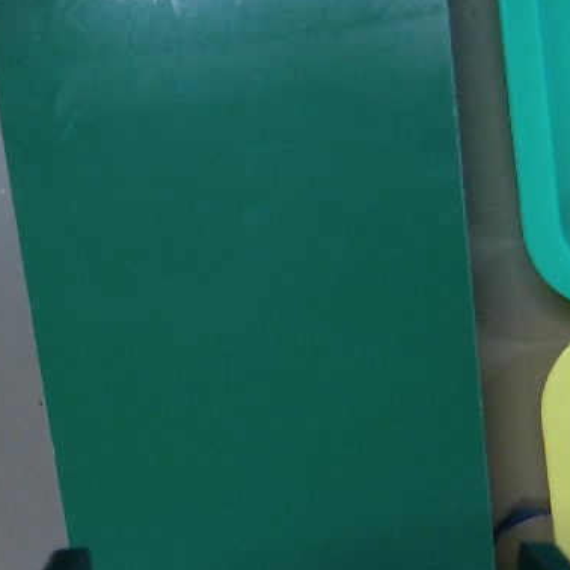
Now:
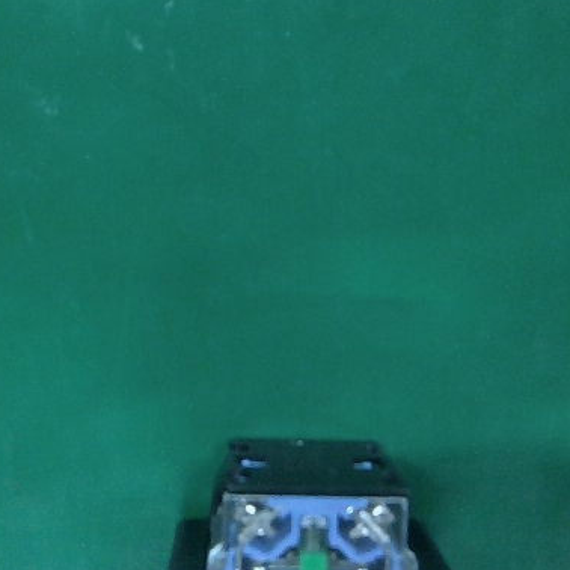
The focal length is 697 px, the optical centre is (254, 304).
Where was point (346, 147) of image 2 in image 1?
[273, 309]
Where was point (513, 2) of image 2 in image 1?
[360, 225]
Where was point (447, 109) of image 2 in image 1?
[329, 285]
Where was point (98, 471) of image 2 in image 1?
[144, 501]
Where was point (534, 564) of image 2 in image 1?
[411, 551]
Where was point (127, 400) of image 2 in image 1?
[158, 459]
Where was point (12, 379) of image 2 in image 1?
[93, 449]
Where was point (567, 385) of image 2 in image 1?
[418, 439]
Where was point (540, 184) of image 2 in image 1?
[387, 324]
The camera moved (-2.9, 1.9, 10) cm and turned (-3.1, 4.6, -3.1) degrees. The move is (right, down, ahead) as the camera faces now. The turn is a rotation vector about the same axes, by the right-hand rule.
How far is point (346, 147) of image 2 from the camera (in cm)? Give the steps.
Match in image 1: (273, 309)
Lens distortion: small
Corrected for the turn = (273, 309) rotated by (3.1, -4.6, 3.1) degrees = (218, 271)
Parallax in x = 218 - 346 = -128 px
Pixels from centre = 218 - 254 = -36 px
Depth = (focal length * move right - pixels from centre * move ahead) / parallax = (697 * (-2.9) - (-36) * 10) / (-128) = (-2021.3 - (-360)) / (-128) = -1661.3 / (-128) = 13.0 cm
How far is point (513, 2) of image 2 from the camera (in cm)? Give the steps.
Match in image 1: (360, 225)
Lens distortion: small
Corrected for the turn = (360, 225) rotated by (3.1, -4.6, 3.1) degrees = (309, 192)
Parallax in x = 309 - 513 = -204 px
Pixels from centre = 309 - 254 = 55 px
Depth = (focal length * move right - pixels from centre * move ahead) / parallax = (697 * (-2.9) - 55 * 10) / (-204) = (-2021.3 - 550) / (-204) = -2571.3 / (-204) = 12.6 cm
